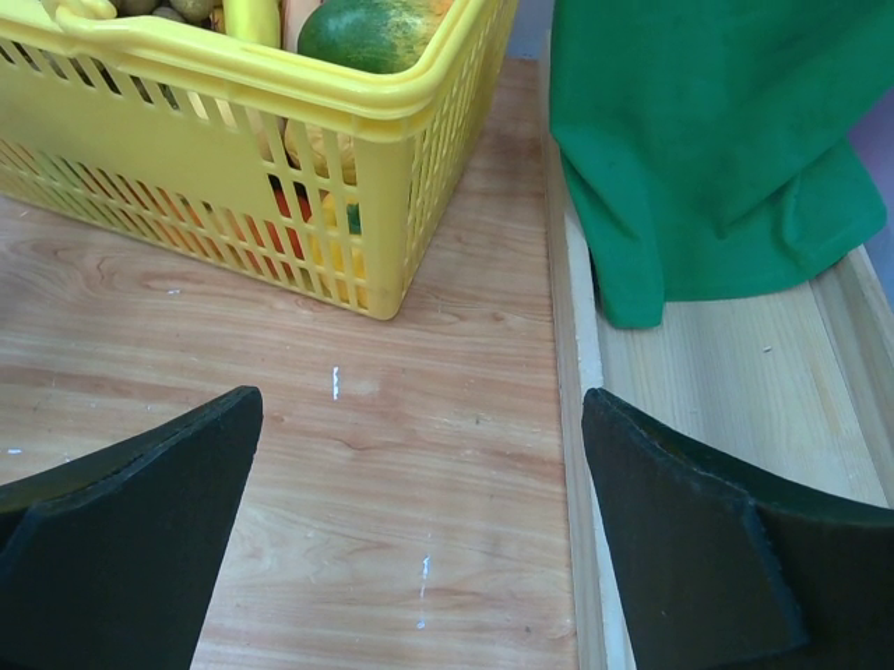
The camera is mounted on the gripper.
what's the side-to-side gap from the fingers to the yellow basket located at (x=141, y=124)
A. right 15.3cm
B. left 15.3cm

B. left 15.3cm

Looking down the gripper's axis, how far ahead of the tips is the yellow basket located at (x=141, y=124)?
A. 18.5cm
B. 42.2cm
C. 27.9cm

A. 18.5cm

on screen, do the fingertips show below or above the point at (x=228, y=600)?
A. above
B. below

A. above

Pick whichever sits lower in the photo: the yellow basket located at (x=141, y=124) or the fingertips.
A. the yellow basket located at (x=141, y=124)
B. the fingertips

B. the fingertips

